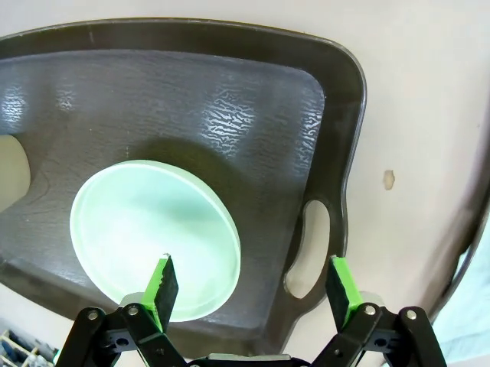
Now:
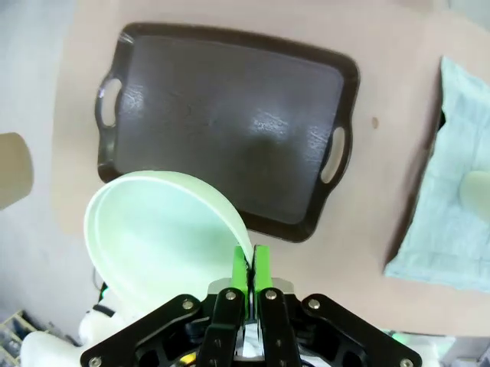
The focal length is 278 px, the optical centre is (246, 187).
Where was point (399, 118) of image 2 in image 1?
[432, 165]
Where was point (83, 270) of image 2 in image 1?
hidden
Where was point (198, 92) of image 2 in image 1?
[52, 148]
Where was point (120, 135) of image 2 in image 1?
out of view
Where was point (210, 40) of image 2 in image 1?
[54, 48]
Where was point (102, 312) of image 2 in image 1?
out of view
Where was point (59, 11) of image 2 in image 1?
out of view
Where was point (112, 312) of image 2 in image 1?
out of view
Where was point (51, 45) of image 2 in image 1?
out of view
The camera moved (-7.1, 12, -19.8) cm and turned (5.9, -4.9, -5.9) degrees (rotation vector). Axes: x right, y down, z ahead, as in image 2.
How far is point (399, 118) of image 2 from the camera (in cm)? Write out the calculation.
In image 1: (432, 165)
Lens distortion: too large to triangulate
Depth by eye ≈ 36.6 cm
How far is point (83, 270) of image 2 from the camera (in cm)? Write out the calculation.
In image 1: hidden, so can't triangulate
Depth by eye ≈ 171.6 cm
